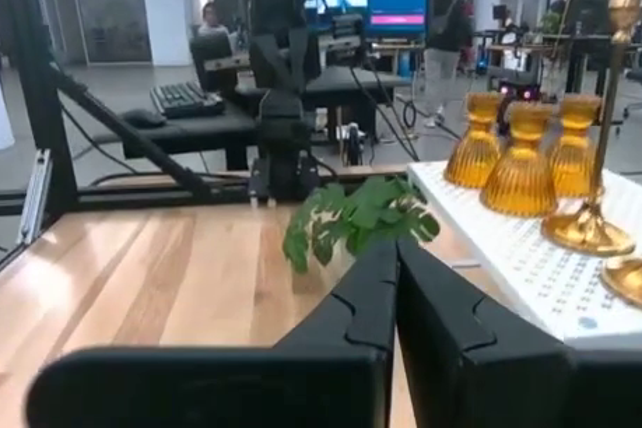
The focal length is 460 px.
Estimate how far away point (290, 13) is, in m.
0.486
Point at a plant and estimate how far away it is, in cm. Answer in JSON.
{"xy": [381, 213], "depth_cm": 44.3}
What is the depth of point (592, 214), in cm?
34.7
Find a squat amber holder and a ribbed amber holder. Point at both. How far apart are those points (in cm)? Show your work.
Squat amber holder: at (572, 153), depth ≈ 44.1 cm
Ribbed amber holder: at (477, 150), depth ≈ 46.4 cm
Gap in the image plane ≈ 8.6 cm
Depth gap = 46.4 - 44.1 = 2.3 cm
Distance = √(gap in the image plane² + depth gap²) = √(8.6² + 2.3²) = 8.9 cm
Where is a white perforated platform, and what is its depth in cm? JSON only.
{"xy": [544, 276], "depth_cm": 30.1}
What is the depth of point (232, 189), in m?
0.779
